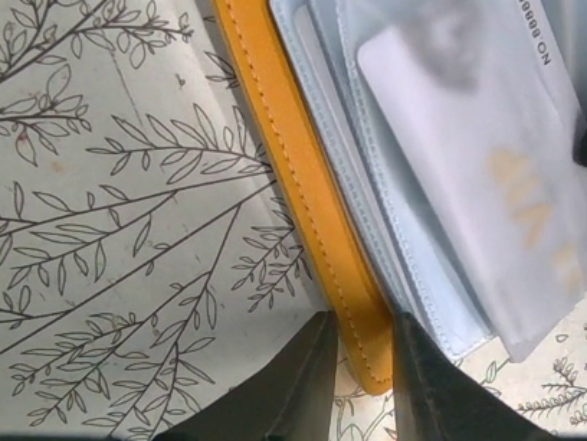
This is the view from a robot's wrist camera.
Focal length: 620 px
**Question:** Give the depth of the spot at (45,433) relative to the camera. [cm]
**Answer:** 13.6 centimeters

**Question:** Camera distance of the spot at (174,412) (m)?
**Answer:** 0.143 meters

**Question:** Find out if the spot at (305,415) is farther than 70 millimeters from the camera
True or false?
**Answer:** true

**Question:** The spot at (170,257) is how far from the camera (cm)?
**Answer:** 13.8 centimeters

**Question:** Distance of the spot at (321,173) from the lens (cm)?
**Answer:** 13.8 centimeters

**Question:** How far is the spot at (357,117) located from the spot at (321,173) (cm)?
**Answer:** 1.5 centimeters

